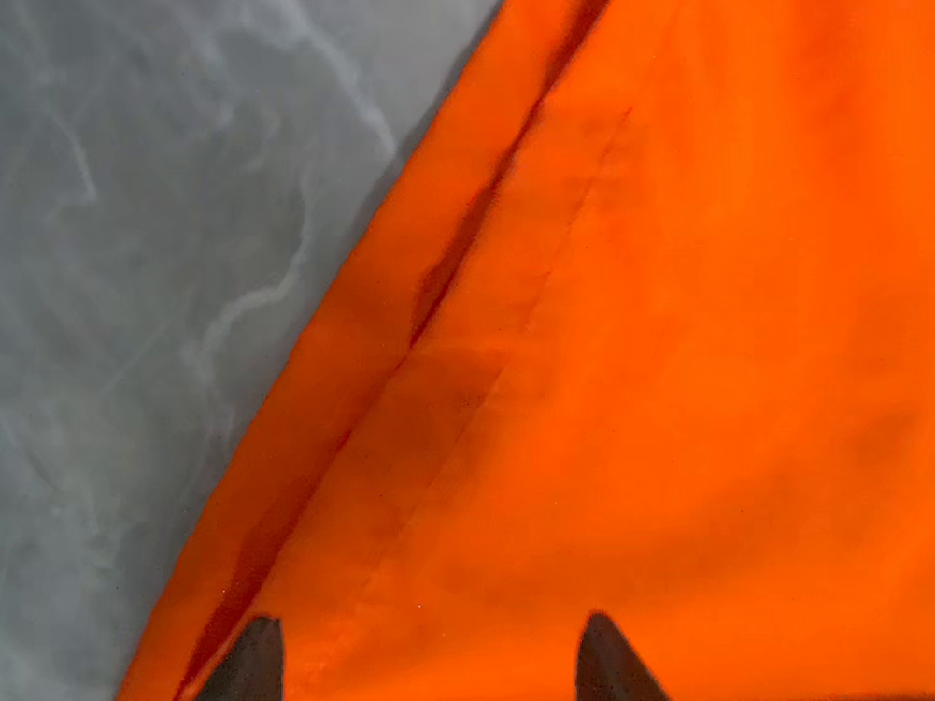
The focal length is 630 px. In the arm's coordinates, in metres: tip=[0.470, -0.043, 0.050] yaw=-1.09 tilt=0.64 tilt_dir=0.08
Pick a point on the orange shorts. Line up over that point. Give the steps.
Orange shorts: pixel (834, 340)
Where the gripper would land: (385, 593)
Gap right in the image ~ 0.112 m
Gap up in the image ~ 0.046 m
Image right, in the arm's axes = (cos(yaw), sin(yaw)) = (cos(-1.09), sin(-1.09)) = (0.462, -0.887)
Image up, in the arm's axes = (-sin(yaw), cos(yaw)) = (0.887, 0.462)
Move = gap right * image right + gap up * image up = 0.112 * (0.462, -0.887) + 0.046 * (0.887, 0.462) = (0.093, -0.078) m
Target = tip + move = (0.470, -0.043) + (0.093, -0.078) = (0.563, -0.121) m
Length of the move = sqrt(0.093**2 + (-0.078)**2) = 0.121 m
Lined up already (within 0.02 m)? 0.121 >= 0.02, so no
